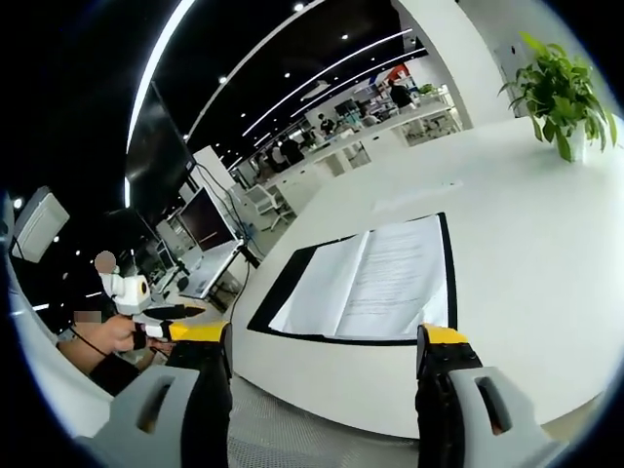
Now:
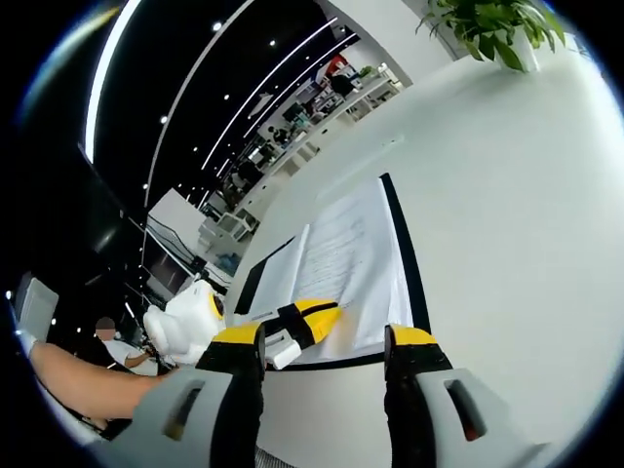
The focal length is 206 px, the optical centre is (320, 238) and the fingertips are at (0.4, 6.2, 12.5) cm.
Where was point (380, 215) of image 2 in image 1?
[436, 245]
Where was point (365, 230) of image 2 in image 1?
[423, 253]
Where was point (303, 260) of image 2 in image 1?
[364, 261]
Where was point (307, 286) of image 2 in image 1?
[366, 282]
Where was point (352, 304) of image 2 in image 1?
[407, 303]
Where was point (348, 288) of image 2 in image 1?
[404, 291]
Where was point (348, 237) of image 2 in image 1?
[407, 254]
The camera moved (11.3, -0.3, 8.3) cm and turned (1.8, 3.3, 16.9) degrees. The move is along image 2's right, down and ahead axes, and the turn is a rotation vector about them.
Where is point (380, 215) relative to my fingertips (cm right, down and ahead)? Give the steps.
Same point in image 1: (436, 245)
Lens distortion: too large to triangulate
Estimated depth: about 29.1 cm
Right of the camera: about 8.8 cm
Down from the camera: about -3.3 cm
Offset = (right, down, depth) - fingertips = (8.8, -3.3, 29.1) - (0.4, 6.2, 12.5) = (8.4, -9.5, 16.6) cm
Would the fingertips close on that exact spot? no
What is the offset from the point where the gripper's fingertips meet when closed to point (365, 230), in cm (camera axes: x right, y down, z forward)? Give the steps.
Same point in image 1: (423, 253)
Lens distortion: too large to triangulate
Estimated depth: about 29.5 cm
Right of the camera = (x - centre x) * depth / focal length = (365 - 320) * 29.5 / 206 = 6.4 cm
Down from the camera = (y - centre y) * depth / focal length = (230 - 238) * 29.5 / 206 = -1.1 cm
Offset = (right, down, depth) - fingertips = (6.4, -1.1, 29.5) - (0.4, 6.2, 12.5) = (6.0, -7.3, 17.0) cm
Would the fingertips close on that exact spot? no
